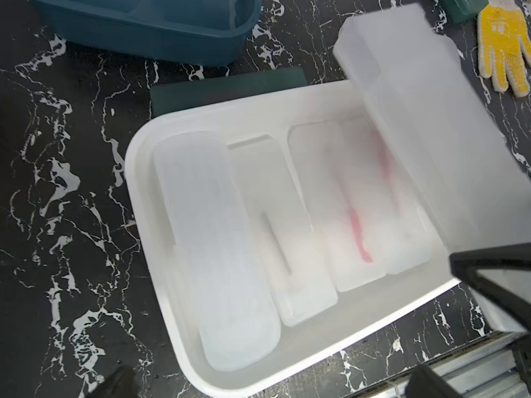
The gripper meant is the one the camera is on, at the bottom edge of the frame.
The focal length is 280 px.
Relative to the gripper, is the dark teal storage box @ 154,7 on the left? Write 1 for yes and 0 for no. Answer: 1
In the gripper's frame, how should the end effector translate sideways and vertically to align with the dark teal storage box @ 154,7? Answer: 15.2 cm to the left / 15.6 cm up
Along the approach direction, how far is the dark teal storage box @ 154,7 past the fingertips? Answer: 37.1 cm
